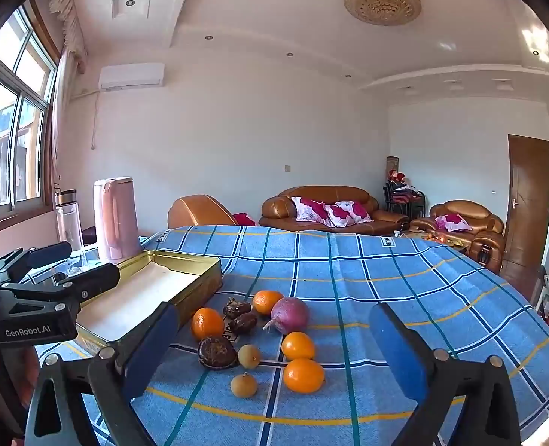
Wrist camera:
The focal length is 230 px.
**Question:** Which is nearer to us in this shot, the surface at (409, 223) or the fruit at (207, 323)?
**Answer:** the fruit at (207, 323)

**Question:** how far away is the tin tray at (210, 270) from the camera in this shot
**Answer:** ~1.3 feet

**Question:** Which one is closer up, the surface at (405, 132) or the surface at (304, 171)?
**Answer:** the surface at (304, 171)

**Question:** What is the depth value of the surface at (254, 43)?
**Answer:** ~7.8 feet

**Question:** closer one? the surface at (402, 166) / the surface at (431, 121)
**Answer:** the surface at (431, 121)

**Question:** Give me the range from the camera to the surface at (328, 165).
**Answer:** ~11.5 feet

